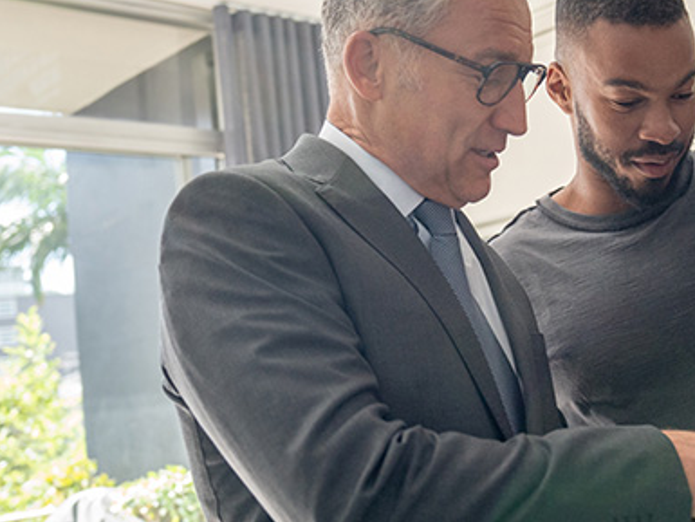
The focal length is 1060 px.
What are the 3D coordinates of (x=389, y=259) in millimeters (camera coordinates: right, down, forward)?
(42, -2, 1071)

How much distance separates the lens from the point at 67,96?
14.2 feet

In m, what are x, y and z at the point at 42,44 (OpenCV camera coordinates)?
(-1.20, -0.86, 4.30)

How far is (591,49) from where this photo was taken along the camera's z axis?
1631mm

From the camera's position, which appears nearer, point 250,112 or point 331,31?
point 331,31

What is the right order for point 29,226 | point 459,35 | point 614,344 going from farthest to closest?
point 29,226, point 614,344, point 459,35

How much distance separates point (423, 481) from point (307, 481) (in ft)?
0.31

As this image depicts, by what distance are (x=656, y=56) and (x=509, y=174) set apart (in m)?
2.97

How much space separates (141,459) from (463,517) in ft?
11.9

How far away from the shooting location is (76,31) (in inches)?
174

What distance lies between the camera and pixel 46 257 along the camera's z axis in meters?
4.18

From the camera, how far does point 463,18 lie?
1220mm

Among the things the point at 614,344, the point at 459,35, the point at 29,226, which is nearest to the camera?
the point at 459,35

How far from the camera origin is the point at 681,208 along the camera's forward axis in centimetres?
157

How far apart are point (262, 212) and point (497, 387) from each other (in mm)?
301

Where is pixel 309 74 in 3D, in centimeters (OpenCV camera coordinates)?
(-17, -84, 481)

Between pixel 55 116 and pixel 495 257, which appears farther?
pixel 55 116

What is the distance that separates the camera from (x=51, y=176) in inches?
168

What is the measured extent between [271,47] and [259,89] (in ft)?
0.70

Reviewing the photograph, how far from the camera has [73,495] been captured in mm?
4105

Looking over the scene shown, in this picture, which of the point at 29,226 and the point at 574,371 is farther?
the point at 29,226

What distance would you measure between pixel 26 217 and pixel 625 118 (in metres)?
3.06

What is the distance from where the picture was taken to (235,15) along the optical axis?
4647 mm
